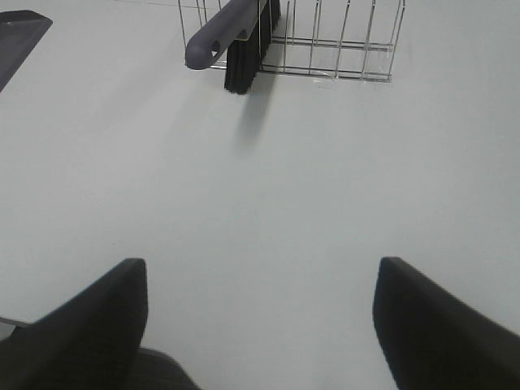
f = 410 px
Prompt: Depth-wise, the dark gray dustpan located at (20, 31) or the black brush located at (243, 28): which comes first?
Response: the black brush

